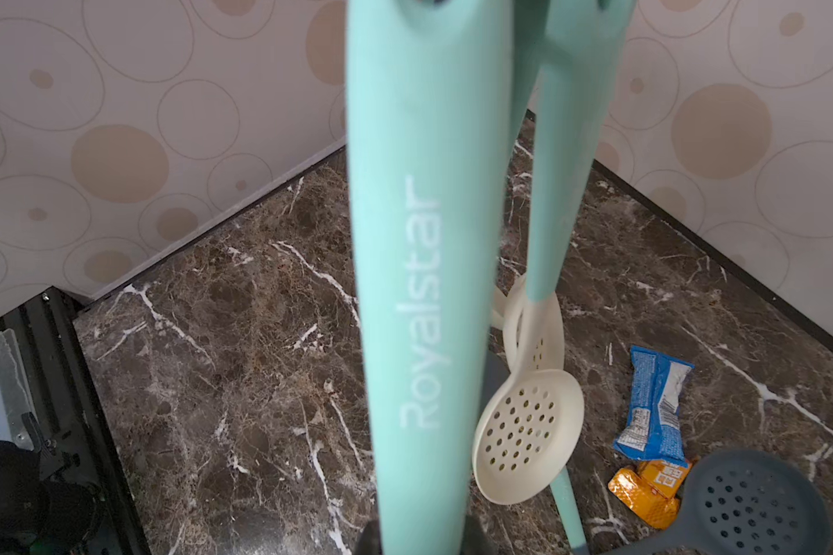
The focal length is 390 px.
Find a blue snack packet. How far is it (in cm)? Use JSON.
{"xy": [650, 439], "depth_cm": 38.1}
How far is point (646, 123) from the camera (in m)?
0.52
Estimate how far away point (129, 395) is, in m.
0.47
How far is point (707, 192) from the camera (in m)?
0.50
